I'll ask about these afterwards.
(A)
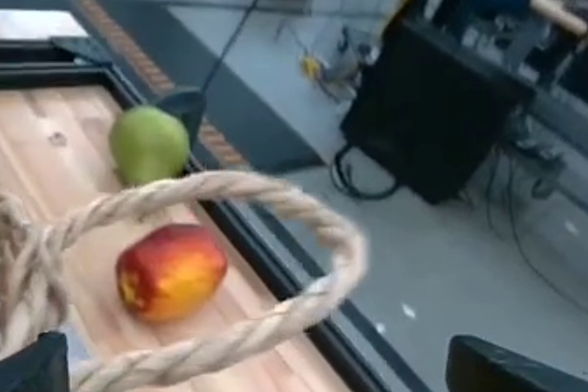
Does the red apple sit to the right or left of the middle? left
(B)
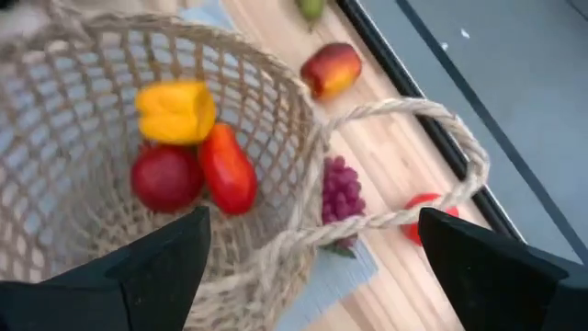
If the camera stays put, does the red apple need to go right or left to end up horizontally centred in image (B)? right
